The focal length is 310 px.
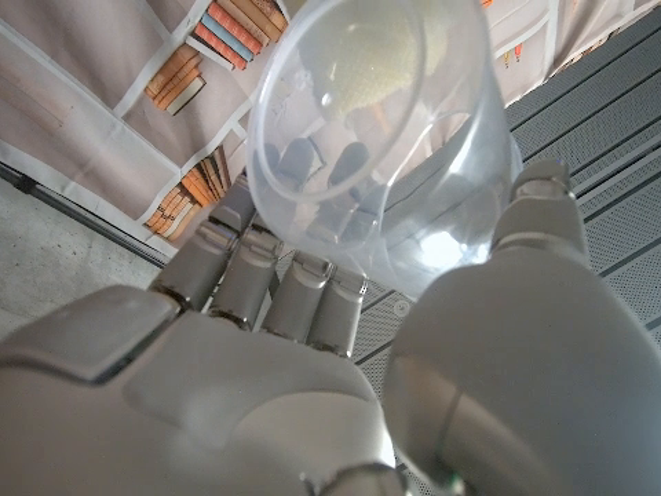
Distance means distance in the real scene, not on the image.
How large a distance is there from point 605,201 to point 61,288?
1.931m

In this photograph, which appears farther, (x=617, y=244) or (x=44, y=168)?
(x=617, y=244)

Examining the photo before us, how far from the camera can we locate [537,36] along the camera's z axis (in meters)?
0.757

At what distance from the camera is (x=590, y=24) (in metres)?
0.772

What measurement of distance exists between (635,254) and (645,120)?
2.090 ft

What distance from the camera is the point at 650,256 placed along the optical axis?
1.261 metres

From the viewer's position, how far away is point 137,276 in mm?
812

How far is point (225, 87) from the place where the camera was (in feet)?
1.928

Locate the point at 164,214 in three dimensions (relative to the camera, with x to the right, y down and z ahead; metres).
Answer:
(-0.404, -0.075, 0.724)

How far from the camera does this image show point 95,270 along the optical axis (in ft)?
2.311

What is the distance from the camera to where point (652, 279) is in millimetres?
1231

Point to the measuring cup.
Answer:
[380, 138]

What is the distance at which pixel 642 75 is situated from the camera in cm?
158.5

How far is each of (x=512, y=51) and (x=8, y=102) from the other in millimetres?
1020

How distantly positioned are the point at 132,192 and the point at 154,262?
0.718ft

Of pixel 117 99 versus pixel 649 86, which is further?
pixel 649 86

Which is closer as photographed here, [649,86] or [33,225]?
[33,225]

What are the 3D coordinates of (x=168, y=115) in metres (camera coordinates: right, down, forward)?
(-0.319, -0.241, 0.593)
